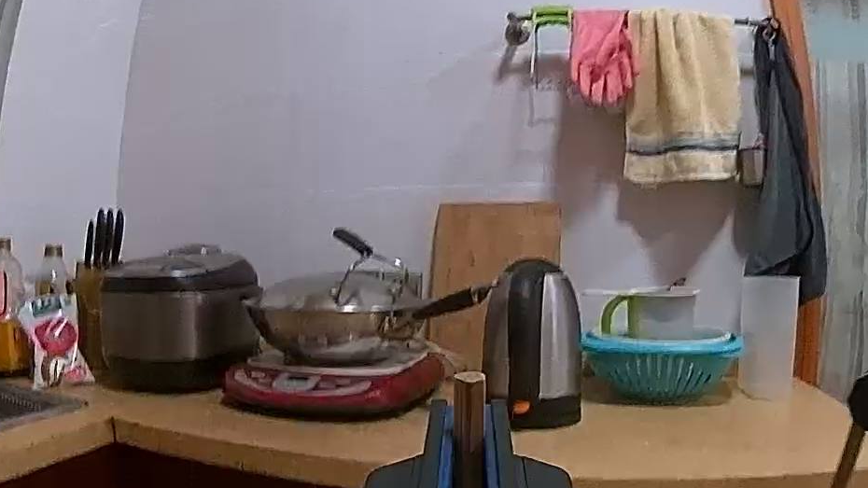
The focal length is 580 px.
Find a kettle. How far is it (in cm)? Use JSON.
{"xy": [544, 356], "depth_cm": 75.6}
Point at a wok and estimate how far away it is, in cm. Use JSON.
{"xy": [339, 319], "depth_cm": 85.2}
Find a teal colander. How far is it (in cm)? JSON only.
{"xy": [661, 361], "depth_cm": 84.5}
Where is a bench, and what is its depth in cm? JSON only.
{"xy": [656, 459], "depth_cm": 62.4}
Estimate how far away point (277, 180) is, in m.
1.281
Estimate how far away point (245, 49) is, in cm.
130.4
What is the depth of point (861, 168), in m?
1.260
